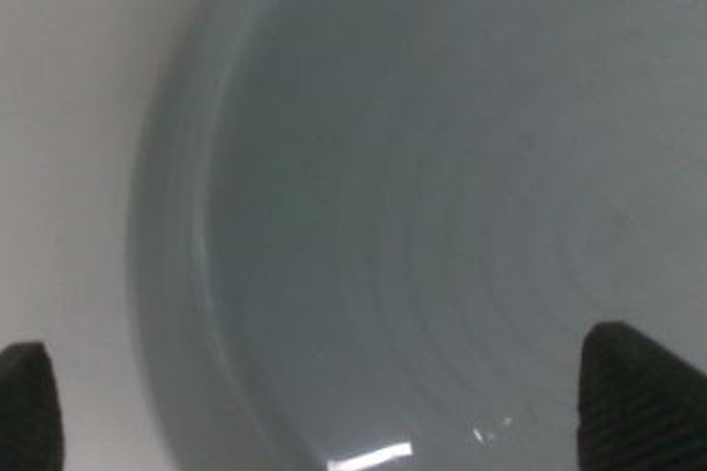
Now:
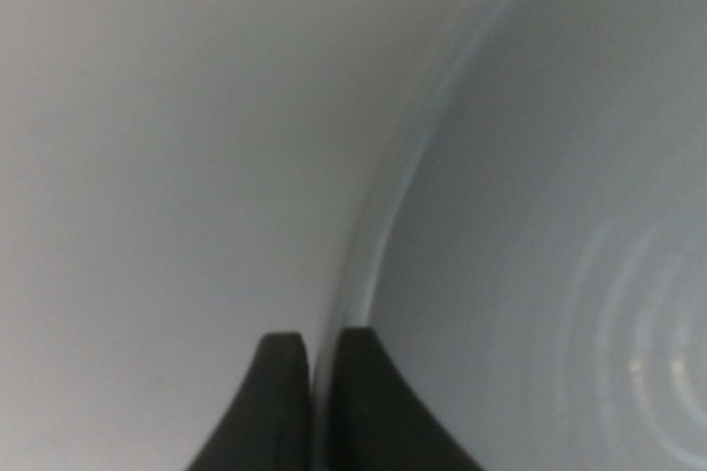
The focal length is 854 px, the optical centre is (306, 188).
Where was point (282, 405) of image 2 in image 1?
on the gripper
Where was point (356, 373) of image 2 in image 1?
on the gripper
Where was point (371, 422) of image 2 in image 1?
on the gripper
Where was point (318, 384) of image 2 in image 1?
on the gripper
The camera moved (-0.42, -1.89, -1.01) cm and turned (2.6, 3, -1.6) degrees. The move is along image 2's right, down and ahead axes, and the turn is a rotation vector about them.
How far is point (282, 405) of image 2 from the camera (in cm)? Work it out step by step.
Same point in image 1: it moves with the camera, so can't triangulate
Estimated depth ~ 9.5 cm
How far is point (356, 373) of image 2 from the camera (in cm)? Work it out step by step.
Same point in image 1: it moves with the camera, so can't triangulate
Estimated depth ~ 10.2 cm
